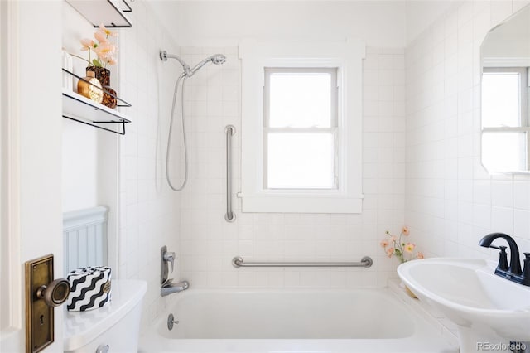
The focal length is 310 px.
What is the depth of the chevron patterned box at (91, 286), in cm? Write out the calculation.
Opposite edges: (89, 266), (88, 310)
Physical size ≈ 13.8 cm
Size in the image = sqrt((89 - 88)^2 + (310 - 266)^2) = 44 px
Depth = focal length * physical size / size in the image = 310 * 13.8 / 44 = 97.2 cm
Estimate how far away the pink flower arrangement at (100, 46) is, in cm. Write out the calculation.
Opposite edges: (102, 25), (102, 67)
Physical size ≈ 15.3 cm
Size in the image = 67 - 25 = 42 px
Depth = focal length * physical size / size in the image = 310 * 15.3 / 42 = 112.9 cm
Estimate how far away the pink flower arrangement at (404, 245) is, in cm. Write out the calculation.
Opposite edges: (387, 230), (405, 261)
Physical size ≈ 25.1 cm
Size in the image = sqrt((405 - 387)^2 + (261 - 230)^2) = 36 px
Depth = focal length * physical size / size in the image = 310 * 25.1 / 36 = 216.1 cm
